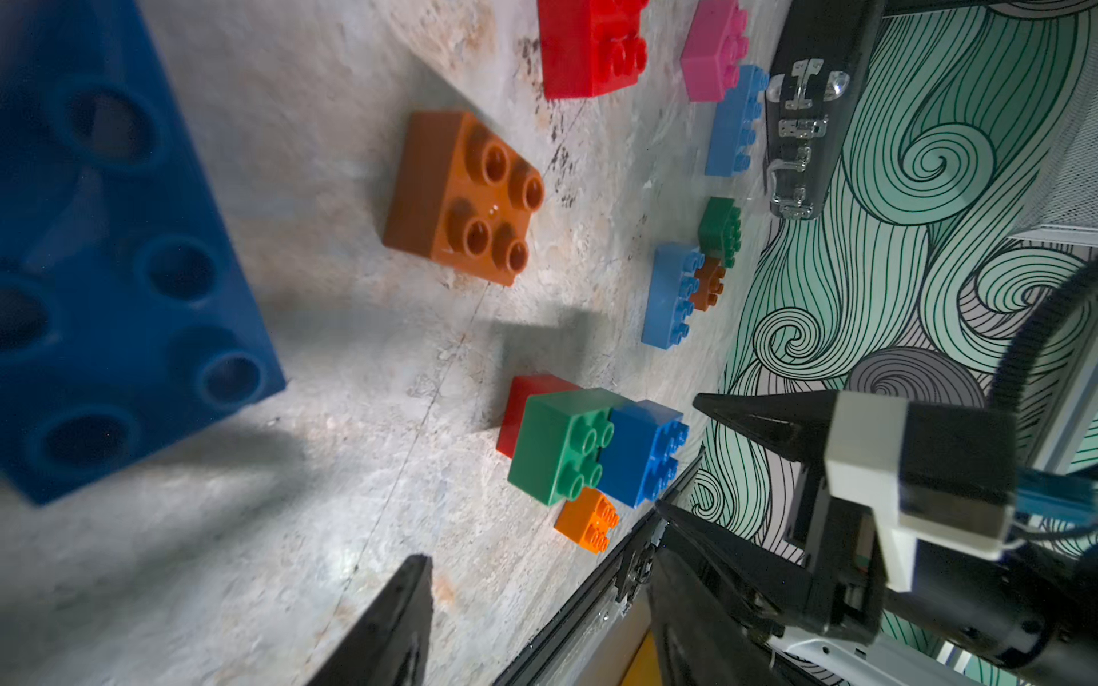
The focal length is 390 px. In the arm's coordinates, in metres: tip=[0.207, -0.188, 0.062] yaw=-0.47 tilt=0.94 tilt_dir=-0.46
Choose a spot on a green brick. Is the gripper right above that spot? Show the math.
Green brick: at (566, 430)
Where the gripper would land: (400, 466)
Offset right in the picture ≈ 0.040 m
Offset up in the picture ≈ 0.006 m
Picture right, in the arm's axes = (cos(yaw), sin(yaw)) = (cos(-0.47), sin(-0.47)) = (0.892, -0.453)
Picture up, in the arm's axes = (-sin(yaw), cos(yaw)) = (0.453, 0.892)
Move = offset right * picture right + offset up * picture up = 0.040 * (0.892, -0.453) + 0.006 * (0.453, 0.892) = (0.038, -0.013) m
New position = tip + move = (0.207, -0.188) + (0.038, -0.013) = (0.245, -0.201) m
Length of the move = sqrt(0.038^2 + (-0.013)^2) = 0.040 m
Lined up (within 0.02 m)? 0.040 >= 0.02, so no
